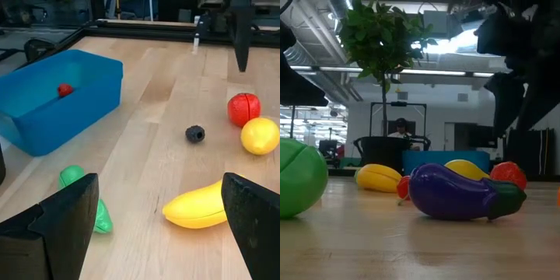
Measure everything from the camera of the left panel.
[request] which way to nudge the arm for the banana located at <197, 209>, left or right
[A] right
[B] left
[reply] A
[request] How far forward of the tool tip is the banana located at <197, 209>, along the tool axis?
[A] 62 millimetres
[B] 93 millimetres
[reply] B
